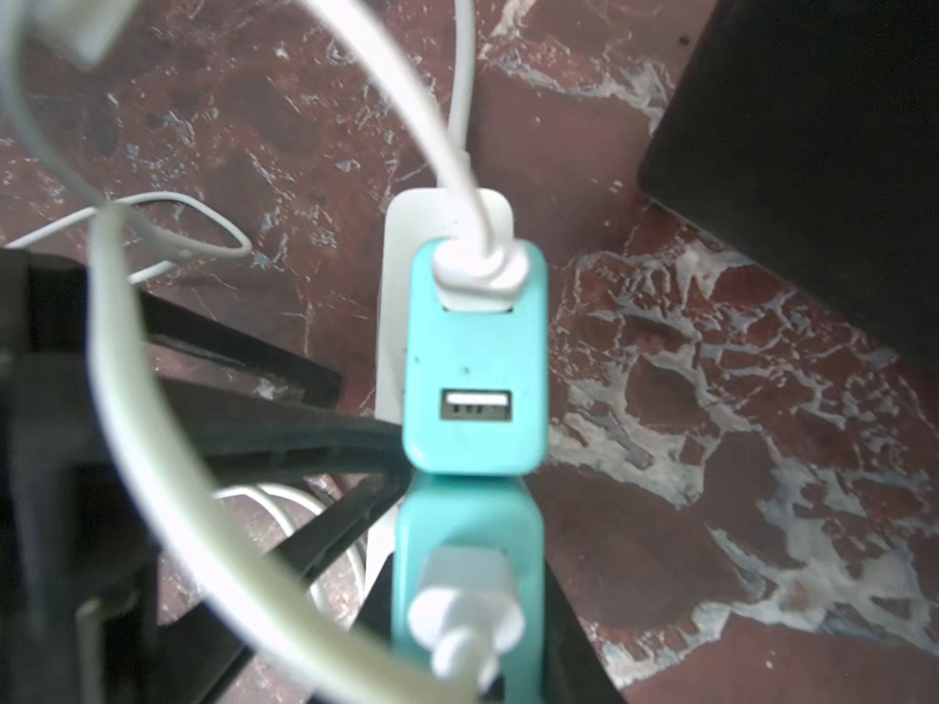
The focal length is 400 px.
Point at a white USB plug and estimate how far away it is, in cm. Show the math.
Location: (465, 610)
Edge pixels: (414, 597), (523, 632)
Span in the image = √((523 − 414)² + (632 − 597)²) = 114 px
Actual span ≈ 1.6 cm
Depth = focal length × actual span / span in the image = 400 × 1.6 / 114 = 5.6 cm
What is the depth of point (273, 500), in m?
0.146
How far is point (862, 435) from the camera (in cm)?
12.4
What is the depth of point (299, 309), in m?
0.154
